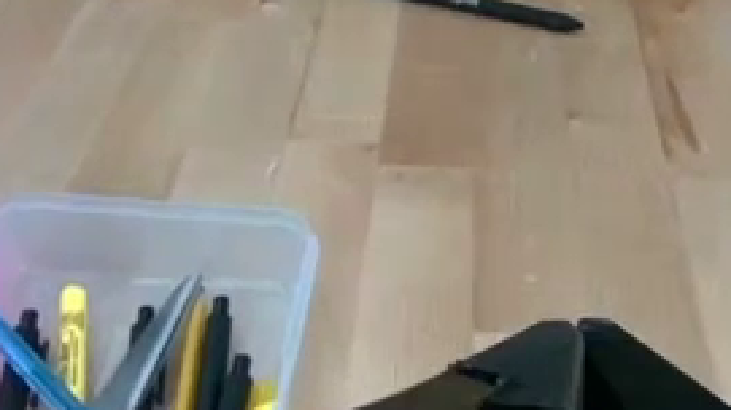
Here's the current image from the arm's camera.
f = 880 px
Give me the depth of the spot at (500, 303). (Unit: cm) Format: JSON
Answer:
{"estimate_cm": 35}
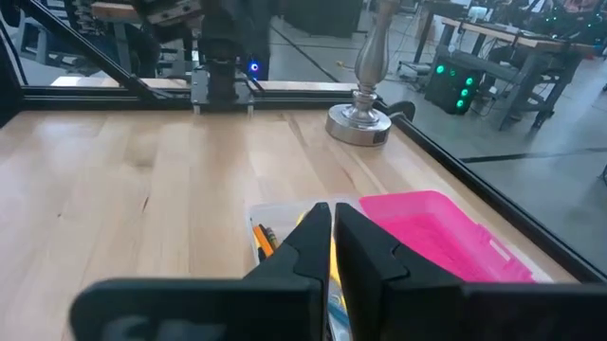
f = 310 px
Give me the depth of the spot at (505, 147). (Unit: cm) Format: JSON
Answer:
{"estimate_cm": 277}
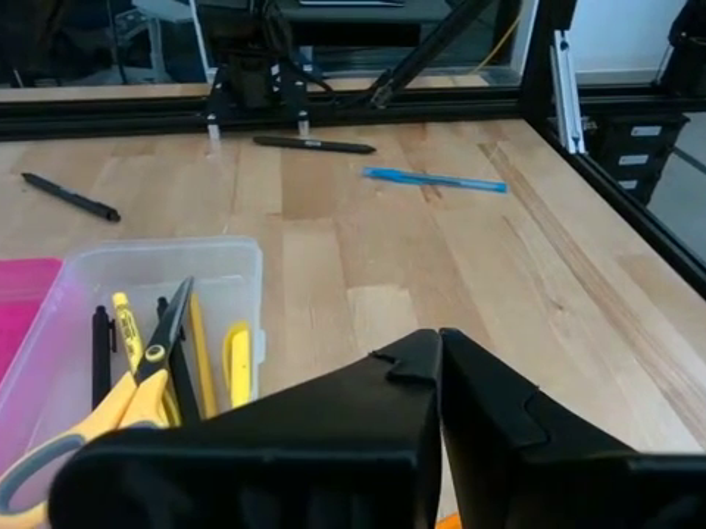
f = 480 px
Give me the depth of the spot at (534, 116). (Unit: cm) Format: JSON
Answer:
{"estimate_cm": 62}
